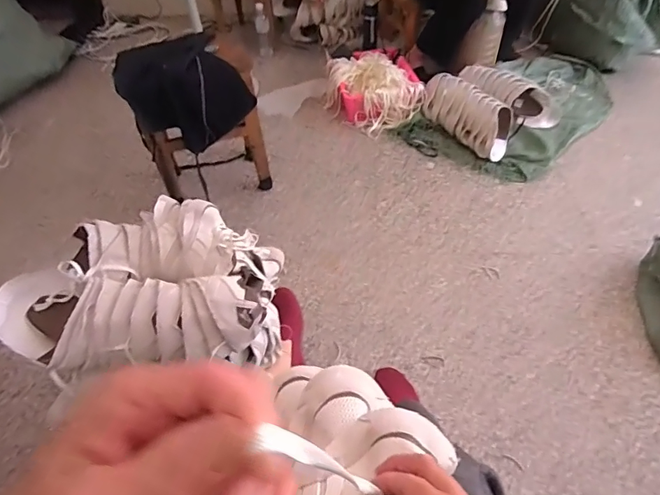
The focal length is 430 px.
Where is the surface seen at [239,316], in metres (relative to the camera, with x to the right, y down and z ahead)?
(-0.142, 0.108, 0.676)

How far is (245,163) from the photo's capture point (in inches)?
56.85

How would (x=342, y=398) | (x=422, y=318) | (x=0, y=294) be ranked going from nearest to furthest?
(x=342, y=398), (x=0, y=294), (x=422, y=318)

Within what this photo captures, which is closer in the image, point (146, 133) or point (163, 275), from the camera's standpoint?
point (163, 275)

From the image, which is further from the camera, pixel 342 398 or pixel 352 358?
pixel 352 358

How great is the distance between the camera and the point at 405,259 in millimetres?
1188

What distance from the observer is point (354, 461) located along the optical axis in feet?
1.29

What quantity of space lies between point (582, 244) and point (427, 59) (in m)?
0.93

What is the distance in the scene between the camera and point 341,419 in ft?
1.38

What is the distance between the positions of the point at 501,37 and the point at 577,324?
114.8cm

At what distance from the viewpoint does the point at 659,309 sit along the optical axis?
102.0cm

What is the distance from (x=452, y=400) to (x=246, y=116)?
0.86 m

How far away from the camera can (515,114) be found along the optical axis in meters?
1.56

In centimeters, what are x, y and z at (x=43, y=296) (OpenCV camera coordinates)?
(-48.9, 8.3, 73.5)

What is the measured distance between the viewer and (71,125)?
5.043 ft

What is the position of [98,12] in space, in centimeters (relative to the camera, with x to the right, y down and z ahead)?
(-110.7, -112.7, 206.3)

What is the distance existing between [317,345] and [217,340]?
37.6 centimetres

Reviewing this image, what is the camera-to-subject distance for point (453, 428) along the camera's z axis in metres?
0.89

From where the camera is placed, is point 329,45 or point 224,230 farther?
point 329,45

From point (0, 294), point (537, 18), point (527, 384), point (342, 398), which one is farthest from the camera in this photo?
point (537, 18)

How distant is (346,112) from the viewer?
1.61m

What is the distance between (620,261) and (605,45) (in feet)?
3.52

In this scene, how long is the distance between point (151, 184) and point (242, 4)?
1220 millimetres
